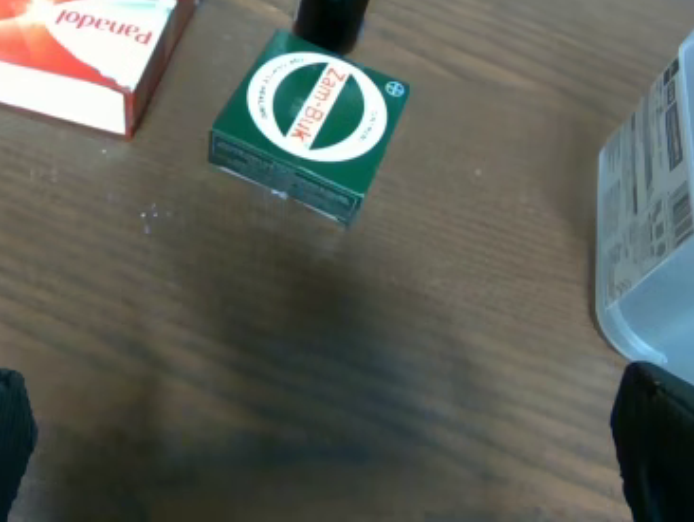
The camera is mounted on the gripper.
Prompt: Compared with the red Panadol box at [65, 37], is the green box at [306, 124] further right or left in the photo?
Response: right

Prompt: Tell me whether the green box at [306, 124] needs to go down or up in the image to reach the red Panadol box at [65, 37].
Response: up

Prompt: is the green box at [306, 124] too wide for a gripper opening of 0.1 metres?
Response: no

